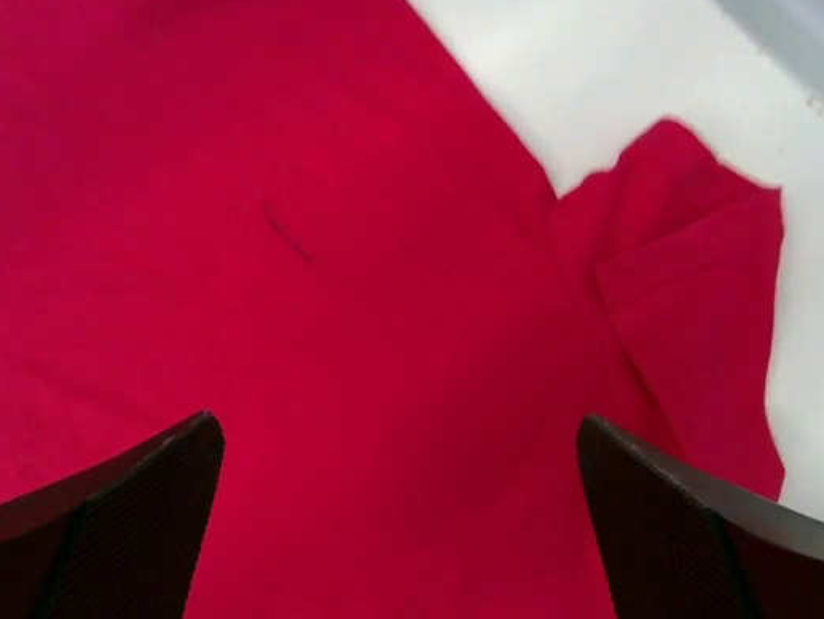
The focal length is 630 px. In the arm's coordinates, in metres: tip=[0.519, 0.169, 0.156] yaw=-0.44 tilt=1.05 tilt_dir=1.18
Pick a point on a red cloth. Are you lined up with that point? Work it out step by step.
Red cloth: pixel (230, 193)
Spot straight below the gripper: (426, 442)
Gap right in the picture ≈ -0.098 m
Gap up in the picture ≈ 0.121 m
Picture right, in the arm's axes = (cos(yaw), sin(yaw)) = (cos(-0.44), sin(-0.44)) = (0.905, -0.426)
Picture up, in the arm's axes = (-sin(yaw), cos(yaw)) = (0.426, 0.905)
Move = gap right × picture right + gap up × picture up = -0.098 × (0.905, -0.426) + 0.121 × (0.426, 0.905) = (-0.037, 0.151) m
Goal = tip + move = (0.519, 0.169) + (-0.037, 0.151) = (0.482, 0.320) m
Distance to move = √((-0.037)² + 0.151²) = 0.155 m
Lined up (within 0.02 m)? 0.155 ≥ 0.02, so no
